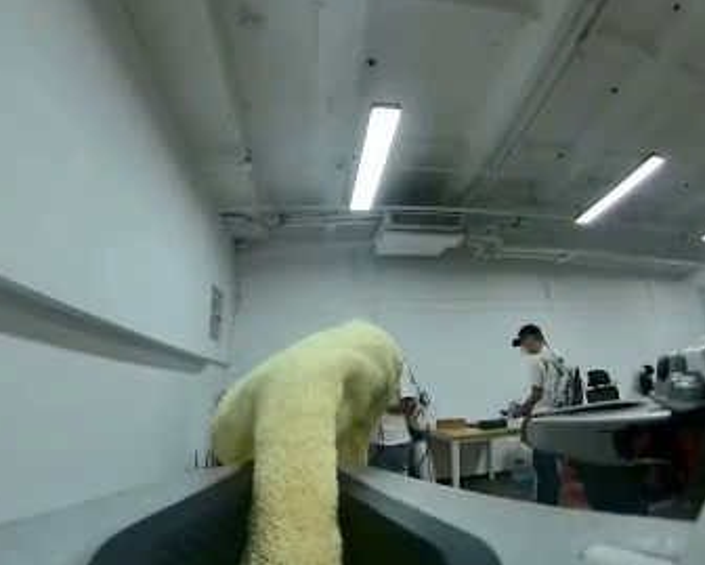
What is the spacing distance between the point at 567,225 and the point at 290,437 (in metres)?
5.719

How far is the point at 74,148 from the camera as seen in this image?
3.145 feet

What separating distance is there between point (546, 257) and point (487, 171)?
1.938m

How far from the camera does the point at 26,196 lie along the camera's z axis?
2.347ft

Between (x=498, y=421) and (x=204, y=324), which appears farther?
(x=498, y=421)

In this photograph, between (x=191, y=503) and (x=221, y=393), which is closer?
(x=191, y=503)

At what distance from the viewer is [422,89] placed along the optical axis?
2482 millimetres

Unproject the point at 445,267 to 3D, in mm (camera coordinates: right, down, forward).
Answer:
(1296, -210, 4453)

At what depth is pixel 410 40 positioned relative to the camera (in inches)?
80.82

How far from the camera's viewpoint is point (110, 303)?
1236 millimetres

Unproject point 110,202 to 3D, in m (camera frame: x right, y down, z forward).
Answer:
(-1.152, -0.418, 1.247)

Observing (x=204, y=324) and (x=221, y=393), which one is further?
(x=221, y=393)

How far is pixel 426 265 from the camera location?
14.488 ft

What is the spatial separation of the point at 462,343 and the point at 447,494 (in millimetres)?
4392

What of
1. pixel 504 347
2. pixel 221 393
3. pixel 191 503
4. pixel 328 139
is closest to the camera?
pixel 191 503

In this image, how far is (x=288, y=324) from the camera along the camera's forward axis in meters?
3.884

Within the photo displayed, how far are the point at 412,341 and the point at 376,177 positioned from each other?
7.314 ft

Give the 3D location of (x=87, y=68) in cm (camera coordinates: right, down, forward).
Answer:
(-111.4, -100.4, 96.9)

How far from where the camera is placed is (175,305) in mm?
2039

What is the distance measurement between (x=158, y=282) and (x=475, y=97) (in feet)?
9.682

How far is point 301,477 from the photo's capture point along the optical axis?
0.079 meters

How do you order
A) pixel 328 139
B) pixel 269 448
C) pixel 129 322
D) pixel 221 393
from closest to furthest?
1. pixel 269 448
2. pixel 129 322
3. pixel 328 139
4. pixel 221 393

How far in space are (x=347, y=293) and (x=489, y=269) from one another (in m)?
2.116
